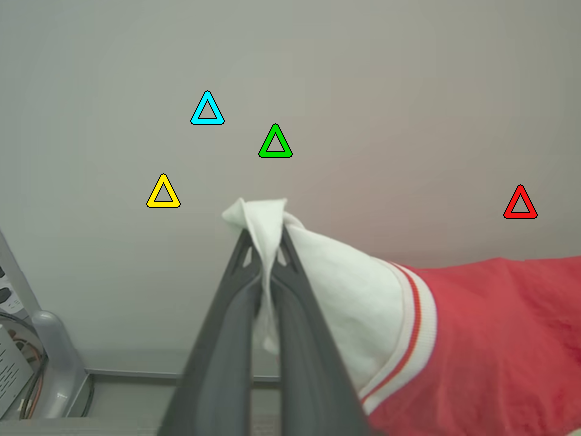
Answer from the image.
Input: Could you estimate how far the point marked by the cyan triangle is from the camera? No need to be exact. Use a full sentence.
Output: The point marked by the cyan triangle appears at a camera distance of 25 cm.
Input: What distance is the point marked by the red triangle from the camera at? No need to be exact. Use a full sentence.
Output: The point marked by the red triangle is at a depth of 35 cm.
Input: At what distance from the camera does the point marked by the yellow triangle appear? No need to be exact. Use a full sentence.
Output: From where the picture was taken, the point marked by the yellow triangle is about 30 cm away.
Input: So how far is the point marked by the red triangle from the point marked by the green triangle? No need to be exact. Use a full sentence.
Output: The real-world distance between the point marked by the red triangle and the point marked by the green triangle is approximately 28 cm.
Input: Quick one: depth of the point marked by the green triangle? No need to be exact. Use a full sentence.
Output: Looking through the camera, the point marked by the green triangle is about 28 cm away.
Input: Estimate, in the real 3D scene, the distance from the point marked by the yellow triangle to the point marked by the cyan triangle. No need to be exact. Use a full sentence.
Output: The straight-line distance between the point marked by the yellow triangle and the point marked by the cyan triangle is 10 cm.
